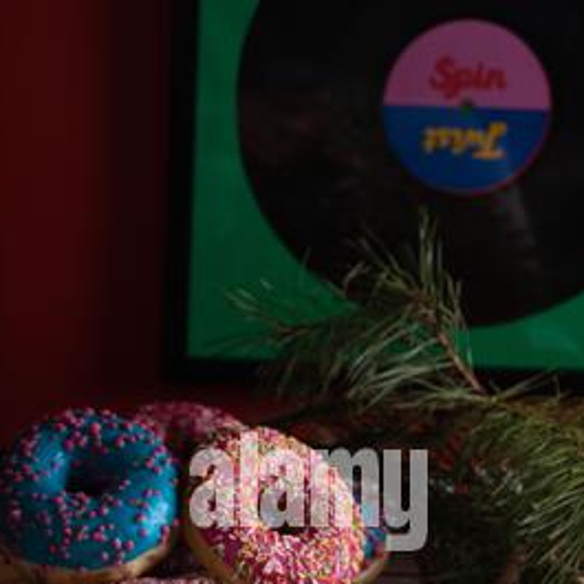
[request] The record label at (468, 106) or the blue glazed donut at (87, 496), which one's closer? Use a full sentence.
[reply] Comparing how far the blue glazed donut at (87, 496) and the record label at (468, 106) are from the camera, the nearer is the blue glazed donut.
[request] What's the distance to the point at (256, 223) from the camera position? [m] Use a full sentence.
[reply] The estimated depth of the point at (256, 223) from the camera is 1.41 m.
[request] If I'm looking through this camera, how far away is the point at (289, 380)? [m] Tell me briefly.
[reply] The depth at the point at (289, 380) is 1.35 m.
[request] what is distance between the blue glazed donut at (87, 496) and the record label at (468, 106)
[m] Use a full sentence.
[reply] The actual distance between the blue glazed donut at (87, 496) and the record label at (468, 106) is close to 0.35 m.
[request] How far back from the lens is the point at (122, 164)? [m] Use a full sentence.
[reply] The distance from the camera to the point at (122, 164) is 1.41 m.
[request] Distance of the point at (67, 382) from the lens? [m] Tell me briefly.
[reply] The point at (67, 382) sits 1.46 m from the camera.
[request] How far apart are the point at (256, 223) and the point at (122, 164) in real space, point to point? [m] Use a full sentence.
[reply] The real-world distance between the point at (256, 223) and the point at (122, 164) is approximately 0.08 m.
